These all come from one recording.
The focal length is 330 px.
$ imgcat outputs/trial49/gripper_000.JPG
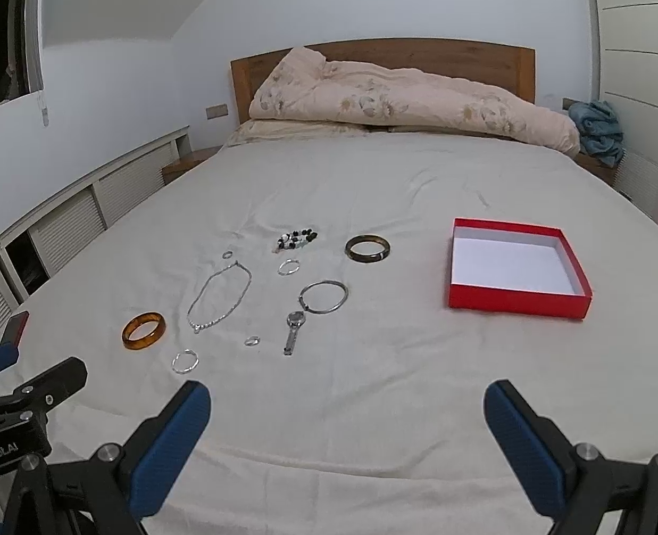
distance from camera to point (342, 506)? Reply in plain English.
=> Point (342, 506) has a depth from the camera of 21.6 cm.
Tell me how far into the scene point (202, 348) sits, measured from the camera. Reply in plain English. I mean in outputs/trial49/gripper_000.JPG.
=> The distance between the lens and point (202, 348) is 39.5 cm.
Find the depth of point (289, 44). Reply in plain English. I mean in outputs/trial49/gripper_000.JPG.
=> The depth at point (289, 44) is 163.1 cm.
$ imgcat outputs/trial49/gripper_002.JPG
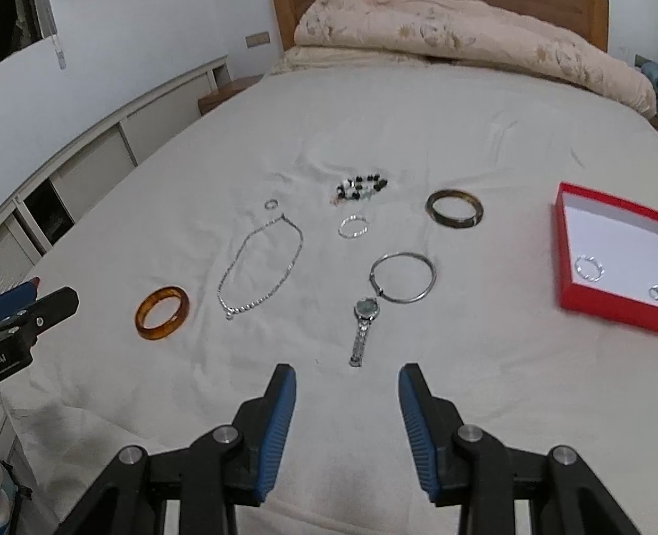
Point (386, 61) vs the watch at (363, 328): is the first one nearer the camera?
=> no
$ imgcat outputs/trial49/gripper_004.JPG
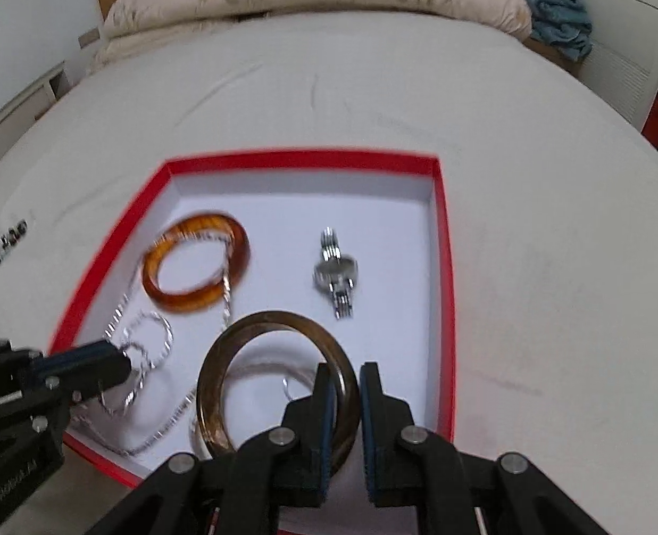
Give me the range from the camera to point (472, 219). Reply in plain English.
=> The depth of point (472, 219) is 20.8 cm.
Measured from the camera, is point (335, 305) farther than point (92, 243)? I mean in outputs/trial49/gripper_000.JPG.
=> no
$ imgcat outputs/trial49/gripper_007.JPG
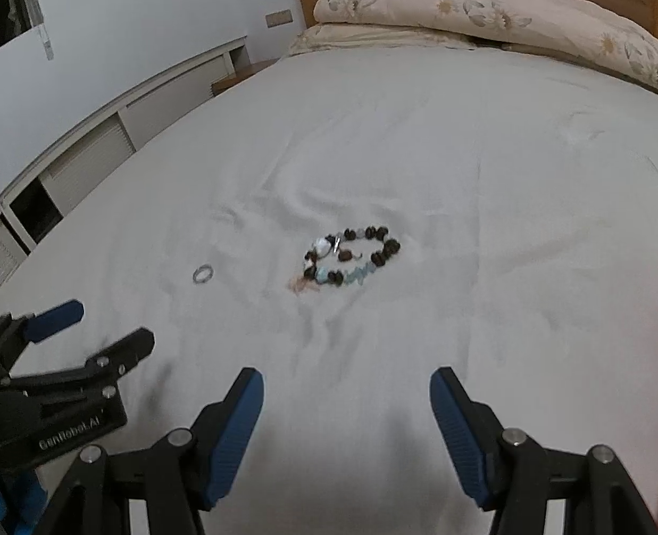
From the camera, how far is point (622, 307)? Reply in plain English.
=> Point (622, 307) sits 16.5 cm from the camera.
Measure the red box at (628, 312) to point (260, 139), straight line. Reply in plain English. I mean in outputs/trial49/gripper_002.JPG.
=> distance from the red box at (628, 312) to point (260, 139) is roughly 74.1 cm
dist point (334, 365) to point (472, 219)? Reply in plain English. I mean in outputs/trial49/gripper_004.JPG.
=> distance from point (334, 365) to point (472, 219) is roughly 15.0 cm
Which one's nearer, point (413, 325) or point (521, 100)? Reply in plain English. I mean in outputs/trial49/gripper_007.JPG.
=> Of point (413, 325) and point (521, 100), the camera is closer to point (413, 325).
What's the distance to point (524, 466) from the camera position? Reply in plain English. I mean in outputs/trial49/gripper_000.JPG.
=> The z-distance from the camera to point (524, 466) is 6.7 cm.
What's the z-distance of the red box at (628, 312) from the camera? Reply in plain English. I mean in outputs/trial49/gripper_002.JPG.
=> The red box at (628, 312) sits 21.9 cm from the camera.
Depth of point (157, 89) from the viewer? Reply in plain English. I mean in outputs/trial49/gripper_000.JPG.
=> The range from the camera to point (157, 89) is 165.5 cm.
